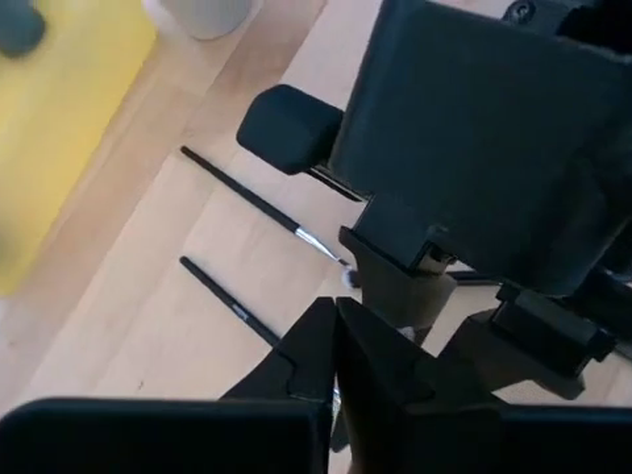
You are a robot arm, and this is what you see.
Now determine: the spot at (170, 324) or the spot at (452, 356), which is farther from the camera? the spot at (170, 324)
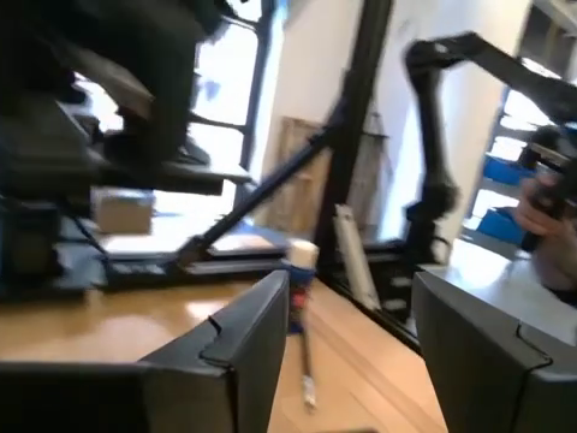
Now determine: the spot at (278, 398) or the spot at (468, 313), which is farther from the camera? the spot at (278, 398)
